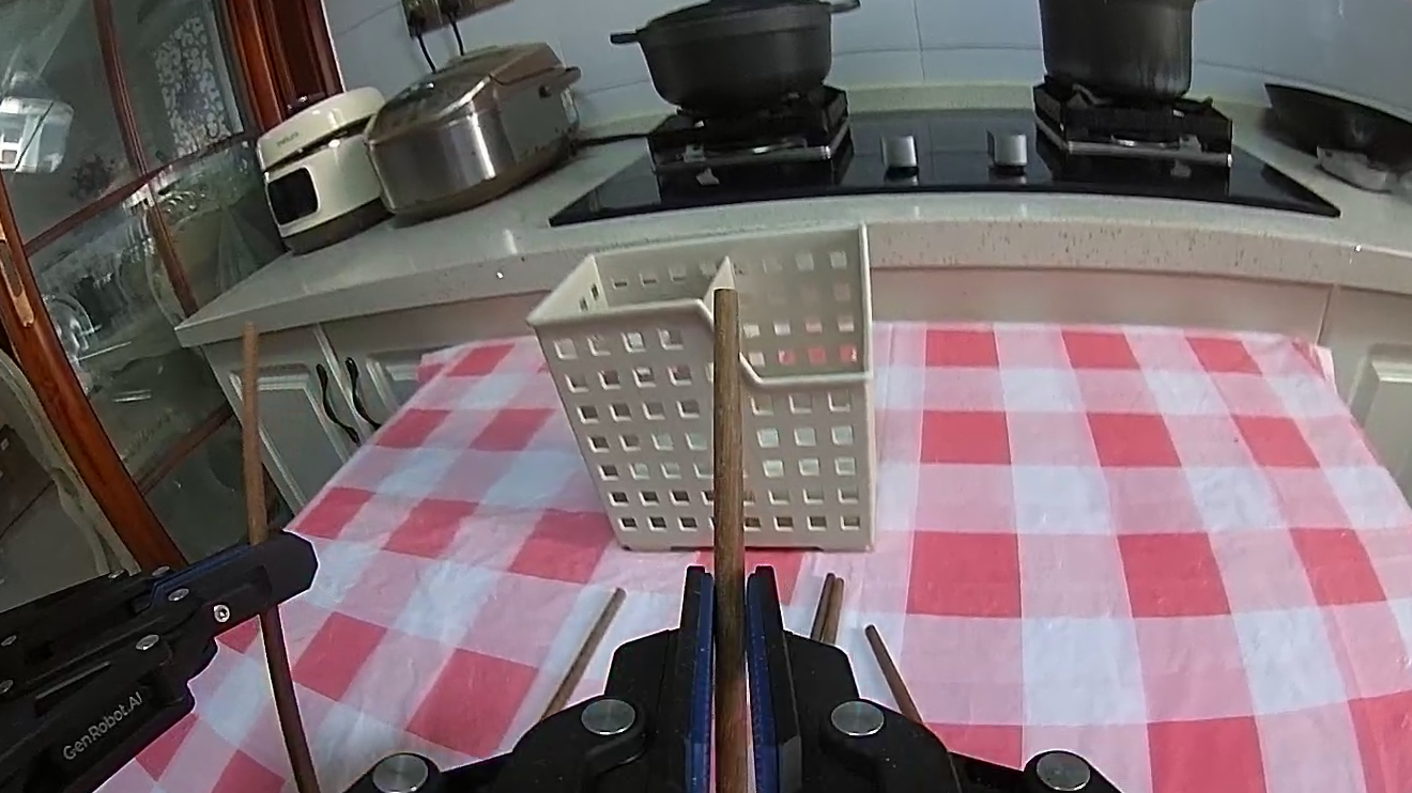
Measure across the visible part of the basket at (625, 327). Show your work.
Actual span ≈ 14.4 cm
Edges: (561, 402), (870, 388)
Span in pixels = sqrt((870 - 561)^2 + (402 - 388)^2) = 309 px
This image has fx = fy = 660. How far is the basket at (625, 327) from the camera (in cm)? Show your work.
Distance from the camera = focal length * actual span / span in pixels = 660 * 14.4 / 309 = 30.8 cm
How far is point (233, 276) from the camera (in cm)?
121.2
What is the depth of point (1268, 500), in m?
0.289
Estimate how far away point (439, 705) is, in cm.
29.3
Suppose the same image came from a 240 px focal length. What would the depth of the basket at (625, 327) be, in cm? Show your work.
Distance from the camera = focal length * actual span / span in pixels = 240 * 14.4 / 309 = 11.2 cm
